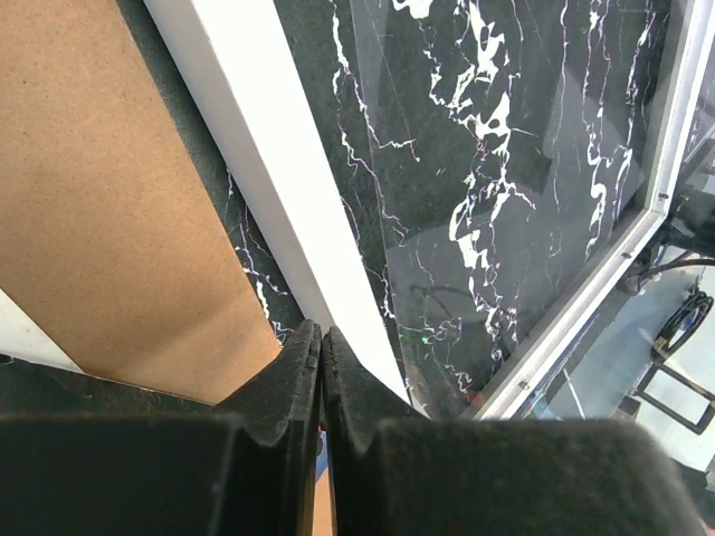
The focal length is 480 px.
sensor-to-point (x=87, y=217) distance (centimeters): 11.7
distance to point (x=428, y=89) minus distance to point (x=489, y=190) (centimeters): -6.5
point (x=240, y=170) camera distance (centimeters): 13.0
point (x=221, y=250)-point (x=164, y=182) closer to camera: point (x=164, y=182)
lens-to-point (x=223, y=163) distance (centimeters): 14.1
